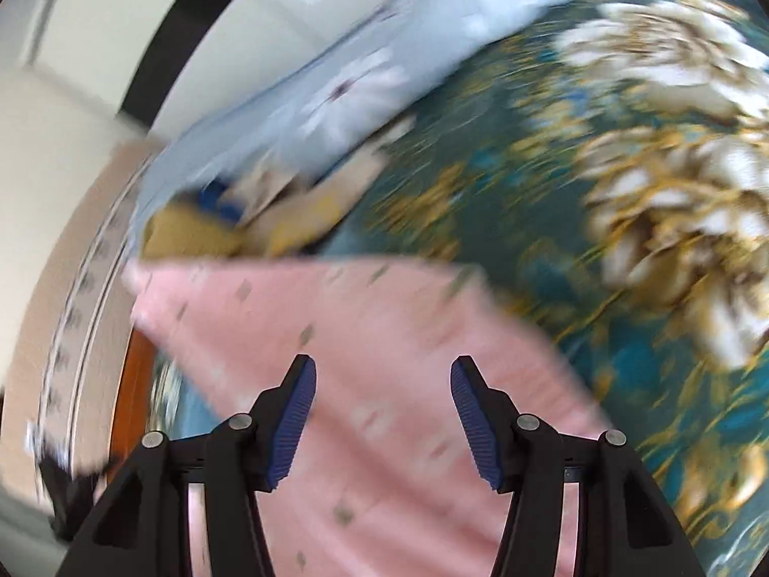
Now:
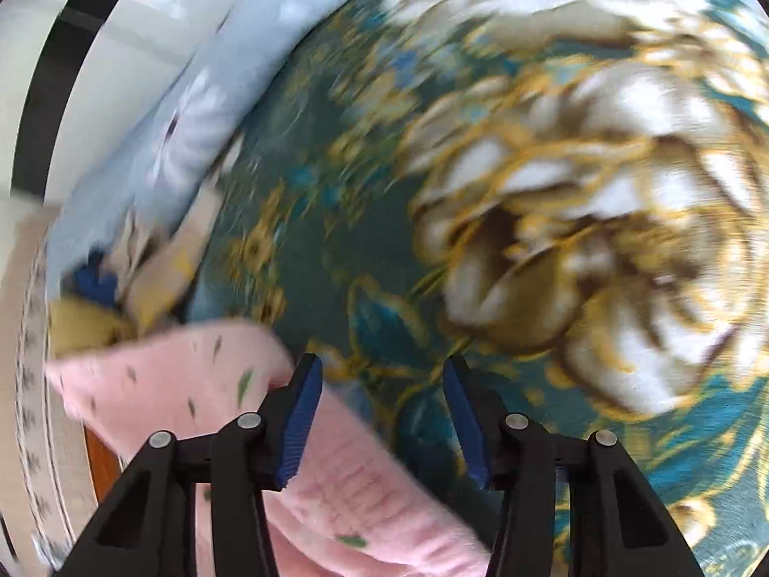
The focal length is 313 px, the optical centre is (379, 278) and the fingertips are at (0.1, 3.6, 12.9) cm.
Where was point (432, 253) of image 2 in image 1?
[596, 234]
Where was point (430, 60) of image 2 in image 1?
[599, 102]
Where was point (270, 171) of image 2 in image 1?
[450, 149]
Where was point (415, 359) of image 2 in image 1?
[575, 306]
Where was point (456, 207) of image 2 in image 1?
[617, 207]
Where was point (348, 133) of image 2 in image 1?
[532, 138]
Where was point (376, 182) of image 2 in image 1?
[556, 177]
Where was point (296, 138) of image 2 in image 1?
[477, 130]
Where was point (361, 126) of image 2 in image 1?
[544, 135]
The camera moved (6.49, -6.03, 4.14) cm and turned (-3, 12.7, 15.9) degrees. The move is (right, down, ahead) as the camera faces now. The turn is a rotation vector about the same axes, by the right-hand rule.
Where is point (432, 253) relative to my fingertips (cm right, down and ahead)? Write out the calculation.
In image 1: (596, 234)
Lens distortion: too large to triangulate
Depth by eye ≈ 15.5 cm
Right of the camera = (x - centre x) × depth / focal length = (432 - 379) × 15.5 / 313 = 2.6 cm
Down from the camera = (y - centre y) × depth / focal length = (253 - 278) × 15.5 / 313 = -1.2 cm
From the fingertips = (right, down, depth) - fingertips = (2.6, -1.2, 15.5) - (0.1, 3.6, 12.9) = (2.5, -4.8, 2.6) cm
Between the fingers? no
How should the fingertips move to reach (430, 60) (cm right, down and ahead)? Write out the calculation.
In image 1: (599, 102)
Lens distortion: too large to triangulate
Depth by eye ≈ 18.1 cm
Right of the camera ≈ 3.7 cm
Down from the camera ≈ -15.4 cm
From the fingertips = (right, down, depth) - fingertips = (3.7, -15.4, 18.1) - (0.1, 3.6, 12.9) = (3.6, -19.0, 5.2) cm
Between the fingers? no
